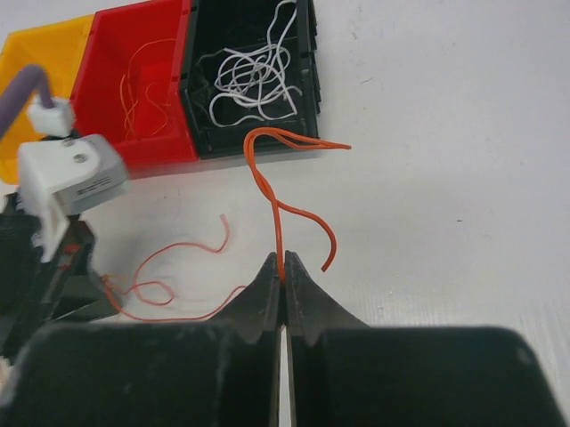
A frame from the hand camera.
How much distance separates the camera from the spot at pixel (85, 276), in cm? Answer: 25.3 cm
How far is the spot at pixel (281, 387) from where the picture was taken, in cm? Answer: 9.5 cm
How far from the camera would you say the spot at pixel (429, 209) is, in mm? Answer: 299 mm
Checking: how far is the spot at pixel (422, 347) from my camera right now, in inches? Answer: 1.3 in
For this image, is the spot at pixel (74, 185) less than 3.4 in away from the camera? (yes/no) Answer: no
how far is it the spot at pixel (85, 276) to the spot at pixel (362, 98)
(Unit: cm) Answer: 29.9 cm
